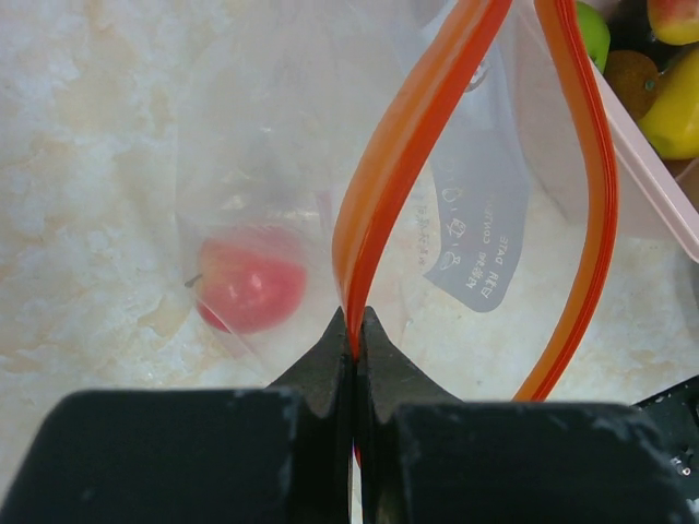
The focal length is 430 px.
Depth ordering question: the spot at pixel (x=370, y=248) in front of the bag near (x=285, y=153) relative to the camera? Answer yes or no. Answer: yes
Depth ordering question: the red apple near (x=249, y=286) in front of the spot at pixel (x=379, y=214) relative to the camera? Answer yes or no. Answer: no
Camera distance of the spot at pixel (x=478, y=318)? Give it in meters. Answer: The range from the camera to the spot at pixel (x=478, y=318) is 0.383 meters.
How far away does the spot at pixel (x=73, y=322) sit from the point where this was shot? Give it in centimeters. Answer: Relative to the camera, the spot at pixel (x=73, y=322) sits at a depth of 33.2 centimeters.
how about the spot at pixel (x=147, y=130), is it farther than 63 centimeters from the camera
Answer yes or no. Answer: no
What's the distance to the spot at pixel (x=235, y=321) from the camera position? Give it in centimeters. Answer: The depth of the spot at pixel (x=235, y=321) is 34.3 centimeters.
